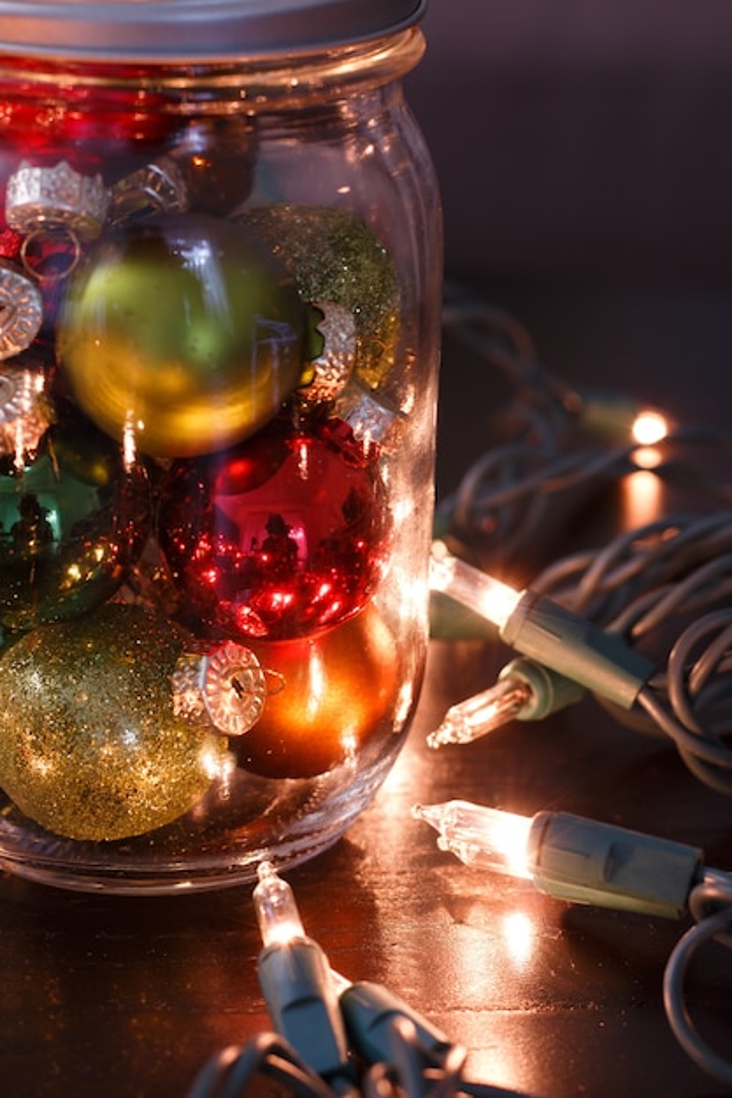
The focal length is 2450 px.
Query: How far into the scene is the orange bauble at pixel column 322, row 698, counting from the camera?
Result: 420 mm
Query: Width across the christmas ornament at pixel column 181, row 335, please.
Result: 39 mm
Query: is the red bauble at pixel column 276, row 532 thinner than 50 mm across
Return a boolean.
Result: True
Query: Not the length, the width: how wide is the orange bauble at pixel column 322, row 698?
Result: 34 mm
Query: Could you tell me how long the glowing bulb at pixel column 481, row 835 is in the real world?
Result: 21 mm
